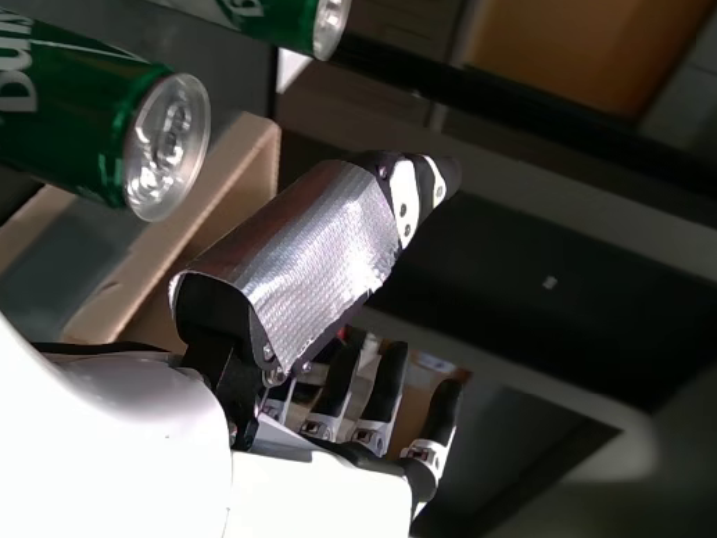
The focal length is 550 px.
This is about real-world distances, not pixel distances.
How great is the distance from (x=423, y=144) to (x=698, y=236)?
3.527ft

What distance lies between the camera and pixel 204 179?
1.117ft

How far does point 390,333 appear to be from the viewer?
3082 mm

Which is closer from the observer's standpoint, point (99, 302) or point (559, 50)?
point (99, 302)

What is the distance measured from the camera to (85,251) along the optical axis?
11.74 inches

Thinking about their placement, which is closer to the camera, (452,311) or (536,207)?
(536,207)

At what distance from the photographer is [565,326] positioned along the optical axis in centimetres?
271.0

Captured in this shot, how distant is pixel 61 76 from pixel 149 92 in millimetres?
26

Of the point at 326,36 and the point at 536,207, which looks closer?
the point at 326,36

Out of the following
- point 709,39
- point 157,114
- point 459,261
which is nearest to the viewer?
point 157,114

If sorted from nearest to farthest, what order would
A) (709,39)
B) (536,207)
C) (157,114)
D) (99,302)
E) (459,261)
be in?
(157,114)
(99,302)
(709,39)
(536,207)
(459,261)

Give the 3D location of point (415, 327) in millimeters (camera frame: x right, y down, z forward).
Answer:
(310, 324, 2985)

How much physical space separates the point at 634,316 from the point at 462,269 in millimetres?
806

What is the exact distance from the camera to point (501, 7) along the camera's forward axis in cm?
196.6

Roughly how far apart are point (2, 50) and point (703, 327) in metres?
2.771

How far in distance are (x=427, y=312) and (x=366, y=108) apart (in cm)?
125.9

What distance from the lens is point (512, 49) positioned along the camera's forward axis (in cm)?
207.8

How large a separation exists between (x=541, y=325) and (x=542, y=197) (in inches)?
33.40

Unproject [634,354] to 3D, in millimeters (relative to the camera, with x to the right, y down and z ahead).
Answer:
(1349, 418, 2663)

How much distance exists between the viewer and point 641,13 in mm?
1883

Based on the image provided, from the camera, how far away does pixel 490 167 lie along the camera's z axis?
2137 mm

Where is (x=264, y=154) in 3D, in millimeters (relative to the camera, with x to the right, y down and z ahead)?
(-72, -87, 417)

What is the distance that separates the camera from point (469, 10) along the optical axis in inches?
68.37
